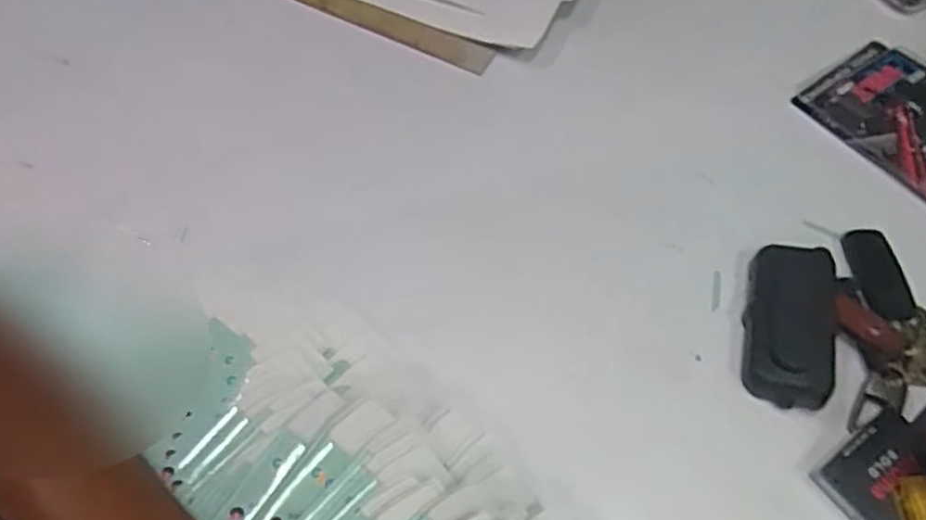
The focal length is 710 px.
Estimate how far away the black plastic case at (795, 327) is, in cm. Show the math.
Endpoints: (791, 246), (786, 409)
True span ≈ 10.3 cm
Apparent span = √((791 − 786)² + (409 − 246)²) = 163 px
Distance from the camera = focal length × true span ÷ apparent span = 710 × 10.3 ÷ 163 = 44.9 cm
